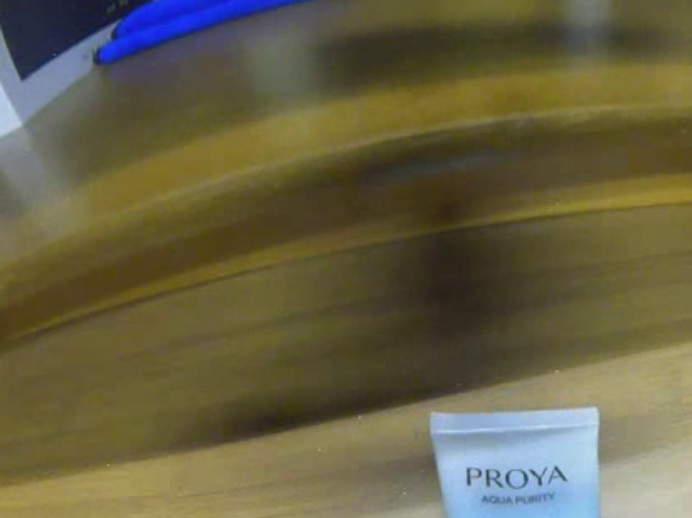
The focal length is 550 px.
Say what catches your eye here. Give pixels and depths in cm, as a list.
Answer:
- bench [453, 56]: 15.3 cm

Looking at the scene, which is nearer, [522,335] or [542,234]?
[522,335]

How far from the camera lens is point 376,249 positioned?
249 millimetres

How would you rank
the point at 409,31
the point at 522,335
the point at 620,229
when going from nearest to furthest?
the point at 409,31
the point at 522,335
the point at 620,229

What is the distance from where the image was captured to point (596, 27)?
0.160 meters

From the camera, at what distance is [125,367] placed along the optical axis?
0.245 metres

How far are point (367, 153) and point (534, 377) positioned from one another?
12.0 centimetres

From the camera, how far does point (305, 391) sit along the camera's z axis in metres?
0.209

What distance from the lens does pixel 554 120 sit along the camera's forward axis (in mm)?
114

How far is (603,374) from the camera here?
18.0 cm

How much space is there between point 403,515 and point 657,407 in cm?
10.1

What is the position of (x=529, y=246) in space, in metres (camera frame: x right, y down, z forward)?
(0.078, -0.008, 0.231)

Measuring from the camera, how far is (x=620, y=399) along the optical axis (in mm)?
171

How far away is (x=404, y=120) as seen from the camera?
0.414 feet

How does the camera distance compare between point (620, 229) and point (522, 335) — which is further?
point (620, 229)

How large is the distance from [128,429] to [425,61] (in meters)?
0.197

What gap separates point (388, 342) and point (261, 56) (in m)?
0.138

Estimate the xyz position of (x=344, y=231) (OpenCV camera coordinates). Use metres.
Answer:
(-0.001, -0.015, 0.252)
